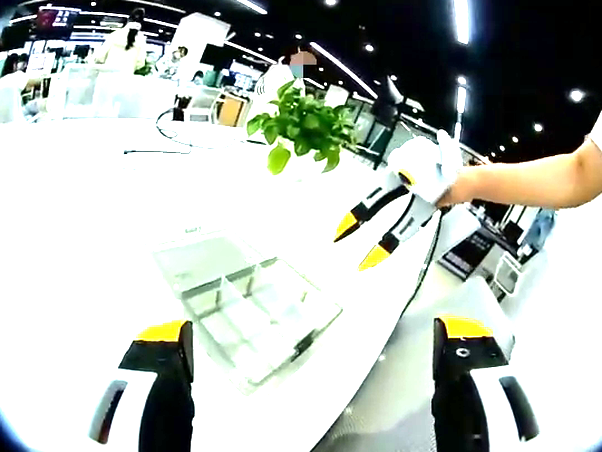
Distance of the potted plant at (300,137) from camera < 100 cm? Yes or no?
Yes
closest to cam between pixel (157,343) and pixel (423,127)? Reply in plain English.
Looking at pixel (157,343) and pixel (423,127), what sits nearer the lens is pixel (157,343).
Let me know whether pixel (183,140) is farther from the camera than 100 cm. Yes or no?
No
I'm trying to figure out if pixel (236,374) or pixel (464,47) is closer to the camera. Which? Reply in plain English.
In this photo, of pixel (236,374) and pixel (464,47), the one closer to the camera is pixel (236,374).
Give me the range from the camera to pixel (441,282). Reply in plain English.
Along the camera's viewing axis, pixel (441,282) is 220.6 cm out.
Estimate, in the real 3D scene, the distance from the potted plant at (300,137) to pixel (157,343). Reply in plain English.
The direct distance between the potted plant at (300,137) and pixel (157,343) works out to 68.3 cm.
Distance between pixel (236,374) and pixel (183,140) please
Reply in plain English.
Pixel (236,374) and pixel (183,140) are 81.9 cm apart.
